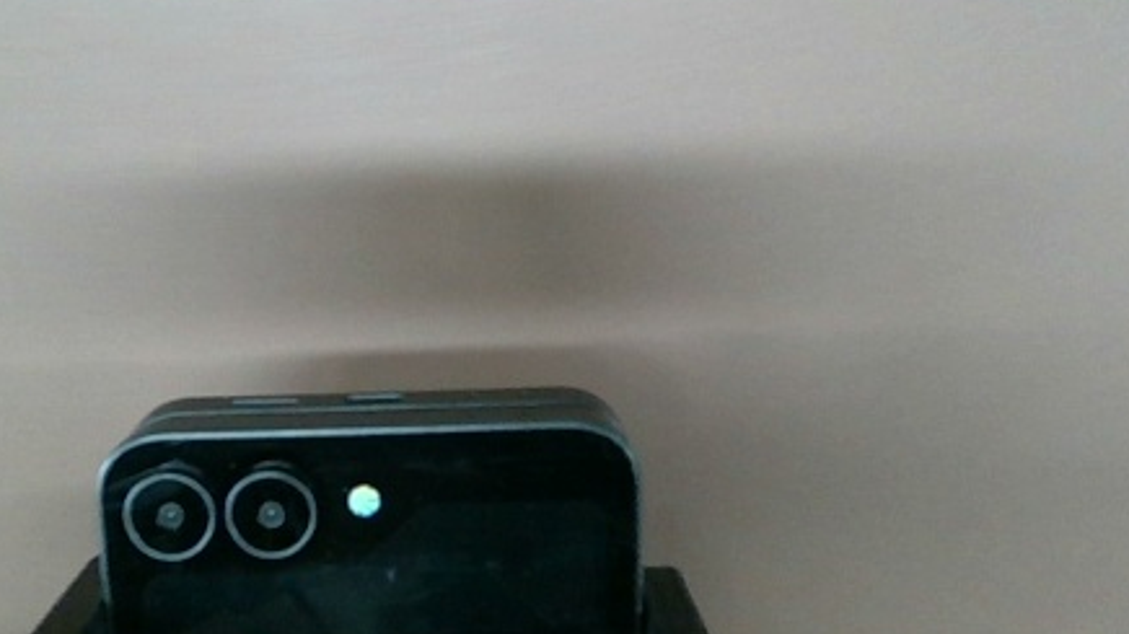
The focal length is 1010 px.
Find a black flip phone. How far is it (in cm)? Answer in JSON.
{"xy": [374, 596], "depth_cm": 12.7}
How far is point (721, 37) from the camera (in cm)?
19.2
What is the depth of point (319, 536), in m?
0.127
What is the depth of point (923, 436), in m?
0.201
